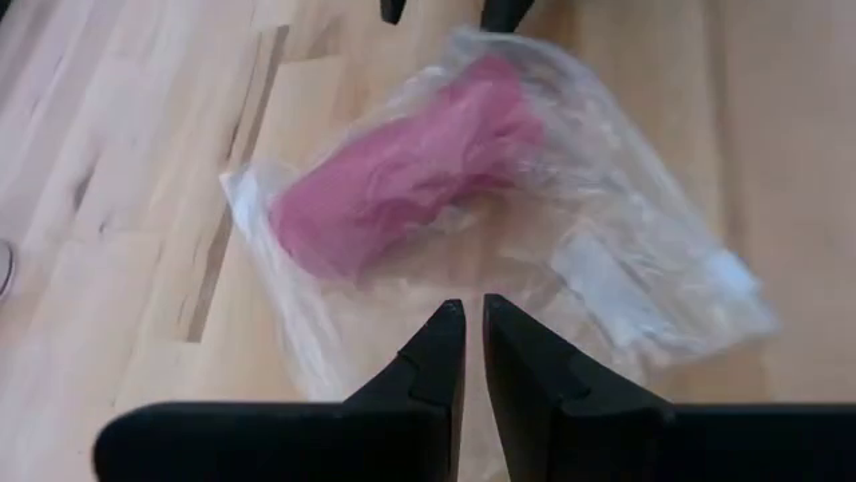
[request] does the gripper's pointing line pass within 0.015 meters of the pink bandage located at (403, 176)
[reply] no
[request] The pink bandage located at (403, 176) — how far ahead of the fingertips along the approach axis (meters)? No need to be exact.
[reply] 0.08
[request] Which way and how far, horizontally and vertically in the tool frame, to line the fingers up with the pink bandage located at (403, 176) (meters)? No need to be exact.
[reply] 0.02 to the left / 0.02 up
